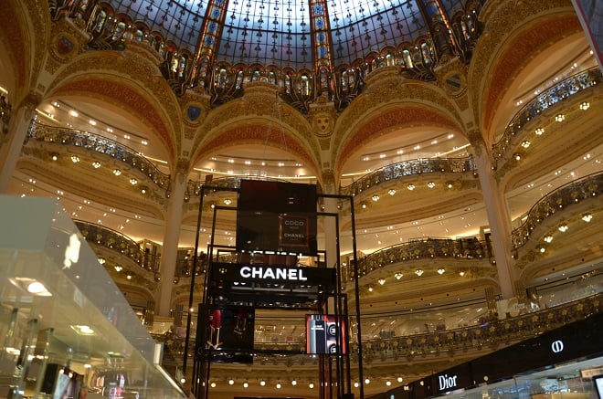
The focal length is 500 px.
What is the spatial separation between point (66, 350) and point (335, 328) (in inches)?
221

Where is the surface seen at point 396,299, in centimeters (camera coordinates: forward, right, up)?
(2398, 454, -478)

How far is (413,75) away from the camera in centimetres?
2264

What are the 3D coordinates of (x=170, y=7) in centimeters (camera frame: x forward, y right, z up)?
(2338, -608, 890)

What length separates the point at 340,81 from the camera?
80.1 feet

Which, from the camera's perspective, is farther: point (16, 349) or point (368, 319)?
point (368, 319)

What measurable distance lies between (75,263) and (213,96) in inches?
848

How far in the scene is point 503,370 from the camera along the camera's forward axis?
7234 mm

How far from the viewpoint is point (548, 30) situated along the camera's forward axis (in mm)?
19328

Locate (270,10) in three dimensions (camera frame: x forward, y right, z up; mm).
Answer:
(24969, -1516, 9366)

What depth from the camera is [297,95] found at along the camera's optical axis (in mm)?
24297

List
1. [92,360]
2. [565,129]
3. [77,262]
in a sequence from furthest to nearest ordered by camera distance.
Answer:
1. [565,129]
2. [92,360]
3. [77,262]

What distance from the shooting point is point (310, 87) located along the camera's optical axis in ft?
80.9

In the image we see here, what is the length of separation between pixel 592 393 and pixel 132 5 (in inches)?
888

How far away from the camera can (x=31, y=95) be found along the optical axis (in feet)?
61.3

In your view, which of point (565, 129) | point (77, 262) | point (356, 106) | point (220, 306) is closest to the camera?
point (77, 262)

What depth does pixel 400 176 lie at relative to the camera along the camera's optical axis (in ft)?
75.2

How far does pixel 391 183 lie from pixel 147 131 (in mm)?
11579

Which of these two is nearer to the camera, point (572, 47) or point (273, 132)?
point (572, 47)

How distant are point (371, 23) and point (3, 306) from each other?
23.7 meters

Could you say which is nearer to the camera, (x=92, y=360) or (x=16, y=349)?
(x=16, y=349)

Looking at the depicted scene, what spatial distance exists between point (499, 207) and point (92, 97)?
17.8 metres

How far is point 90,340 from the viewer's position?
13.2ft
